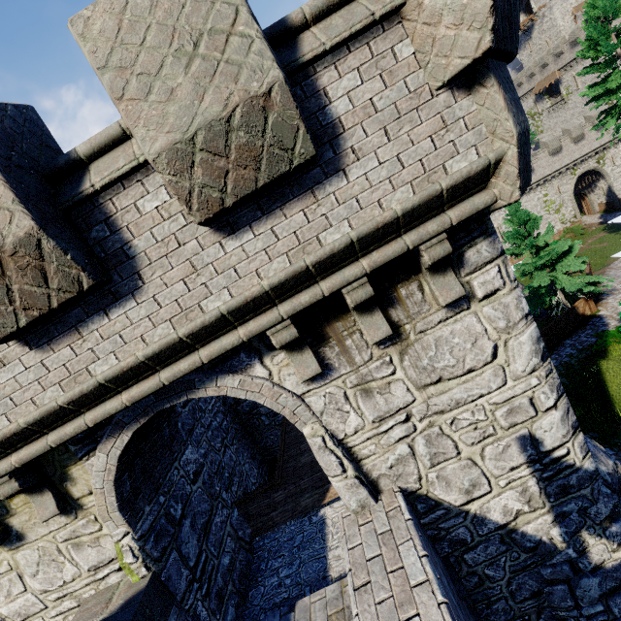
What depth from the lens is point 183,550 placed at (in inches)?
197

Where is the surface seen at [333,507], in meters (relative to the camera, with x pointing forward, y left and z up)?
(6.64, -0.49, -4.22)

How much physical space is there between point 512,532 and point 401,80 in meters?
6.19

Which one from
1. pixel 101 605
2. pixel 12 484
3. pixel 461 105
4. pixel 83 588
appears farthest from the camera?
pixel 83 588

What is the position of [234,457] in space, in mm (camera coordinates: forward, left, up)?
(11070, 2716, -5241)

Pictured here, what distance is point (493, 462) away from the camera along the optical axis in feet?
14.5

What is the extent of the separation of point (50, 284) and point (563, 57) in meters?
74.6

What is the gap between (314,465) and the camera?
8219 millimetres

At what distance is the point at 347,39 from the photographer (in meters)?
2.94

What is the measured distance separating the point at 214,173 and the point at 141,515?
16.2ft

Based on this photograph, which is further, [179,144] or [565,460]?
[565,460]

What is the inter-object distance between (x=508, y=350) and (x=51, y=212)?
5.43 m

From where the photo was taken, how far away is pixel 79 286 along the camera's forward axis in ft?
10.00

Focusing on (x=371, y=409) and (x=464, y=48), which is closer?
(x=464, y=48)

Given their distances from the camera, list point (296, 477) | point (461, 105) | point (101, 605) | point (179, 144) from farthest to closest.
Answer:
point (296, 477)
point (101, 605)
point (461, 105)
point (179, 144)

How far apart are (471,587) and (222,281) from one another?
19.4 ft

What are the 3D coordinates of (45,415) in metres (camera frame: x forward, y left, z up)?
(3.54, 3.03, -1.20)

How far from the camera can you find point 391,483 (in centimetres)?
443

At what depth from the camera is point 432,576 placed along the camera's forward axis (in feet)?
10.4

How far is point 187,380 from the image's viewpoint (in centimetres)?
398

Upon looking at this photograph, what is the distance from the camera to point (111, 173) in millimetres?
3061

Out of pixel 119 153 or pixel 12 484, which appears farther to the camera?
pixel 12 484

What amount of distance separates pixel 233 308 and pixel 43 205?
1.98 m
